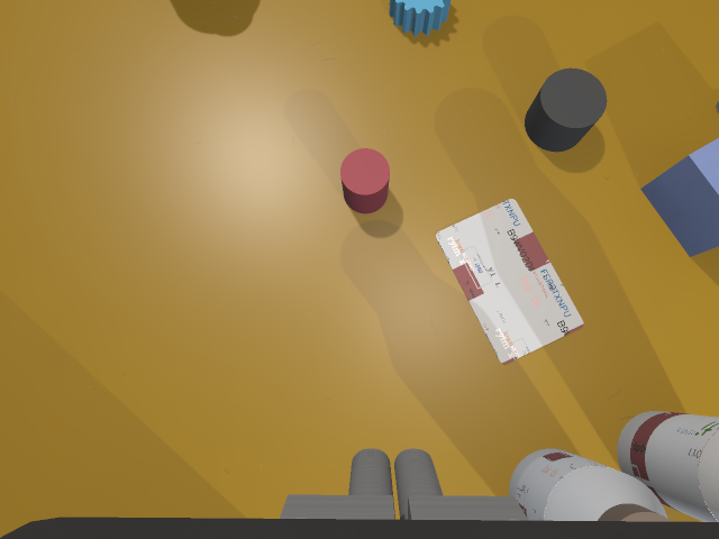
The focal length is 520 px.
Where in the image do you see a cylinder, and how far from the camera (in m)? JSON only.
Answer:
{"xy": [365, 180], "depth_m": 0.287}

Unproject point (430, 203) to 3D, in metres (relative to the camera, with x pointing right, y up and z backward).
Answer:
(0.043, 0.040, -0.318)

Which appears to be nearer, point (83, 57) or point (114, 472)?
point (114, 472)

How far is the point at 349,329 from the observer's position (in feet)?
0.996

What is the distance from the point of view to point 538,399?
294mm

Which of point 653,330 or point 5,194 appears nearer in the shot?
point 653,330

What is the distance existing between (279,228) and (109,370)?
0.127m

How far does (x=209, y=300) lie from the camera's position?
0.309 m

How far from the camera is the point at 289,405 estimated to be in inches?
11.64

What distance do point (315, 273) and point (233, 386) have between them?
0.263ft

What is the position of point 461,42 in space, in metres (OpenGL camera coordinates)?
(0.066, 0.148, -0.340)

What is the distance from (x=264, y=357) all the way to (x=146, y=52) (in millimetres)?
215

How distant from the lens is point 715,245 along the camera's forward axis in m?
0.285

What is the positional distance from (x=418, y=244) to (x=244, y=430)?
0.481 feet

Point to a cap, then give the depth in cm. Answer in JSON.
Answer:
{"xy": [565, 109], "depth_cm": 29.5}

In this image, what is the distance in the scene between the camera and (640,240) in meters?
0.311

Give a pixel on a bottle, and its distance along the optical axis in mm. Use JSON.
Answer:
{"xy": [580, 491], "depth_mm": 215}

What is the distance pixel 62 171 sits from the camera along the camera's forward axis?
0.327m

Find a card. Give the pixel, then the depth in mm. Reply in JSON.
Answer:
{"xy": [509, 281], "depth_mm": 307}

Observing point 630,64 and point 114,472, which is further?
point 630,64

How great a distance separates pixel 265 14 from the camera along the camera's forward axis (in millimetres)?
347
